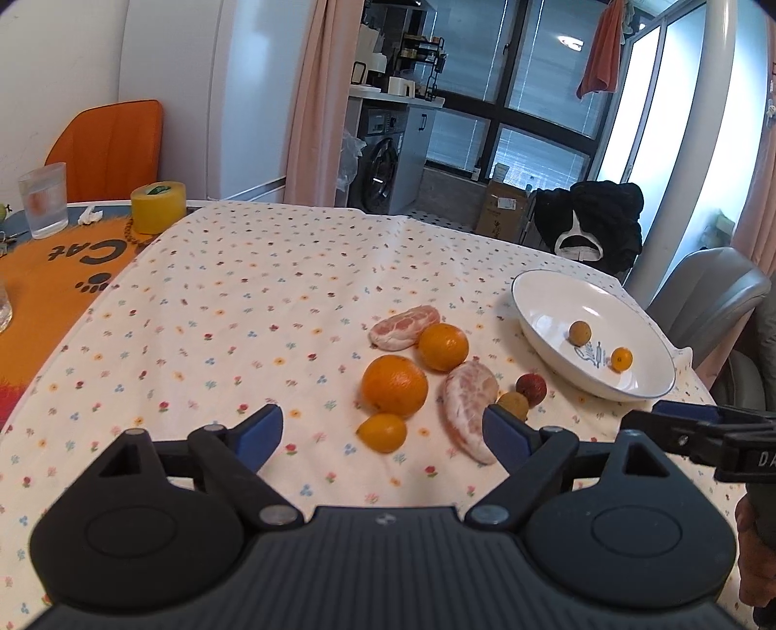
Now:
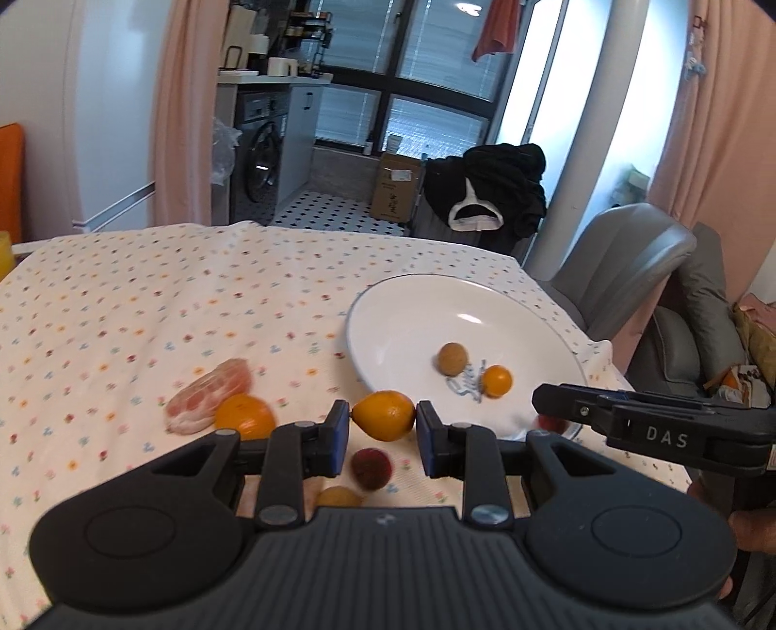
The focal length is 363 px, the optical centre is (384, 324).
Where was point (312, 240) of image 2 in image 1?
[462, 238]
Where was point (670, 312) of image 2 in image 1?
[744, 358]
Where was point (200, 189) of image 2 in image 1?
[326, 191]
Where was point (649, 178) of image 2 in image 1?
[734, 224]
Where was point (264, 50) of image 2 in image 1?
[382, 69]
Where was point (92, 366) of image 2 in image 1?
[292, 295]
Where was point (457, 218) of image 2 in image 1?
[562, 247]
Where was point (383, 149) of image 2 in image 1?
[490, 176]
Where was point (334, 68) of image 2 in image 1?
[446, 93]
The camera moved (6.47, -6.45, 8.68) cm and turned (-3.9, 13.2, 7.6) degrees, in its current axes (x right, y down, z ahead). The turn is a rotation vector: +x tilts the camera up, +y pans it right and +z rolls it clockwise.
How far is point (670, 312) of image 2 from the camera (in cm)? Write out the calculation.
Same point in image 1: (744, 358)
Lens distortion: too large to triangulate
Estimated depth ≈ 105.9 cm
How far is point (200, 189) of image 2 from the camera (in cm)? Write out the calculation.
Same point in image 1: (326, 191)
Lens distortion: too large to triangulate
Estimated depth ≈ 105.7 cm
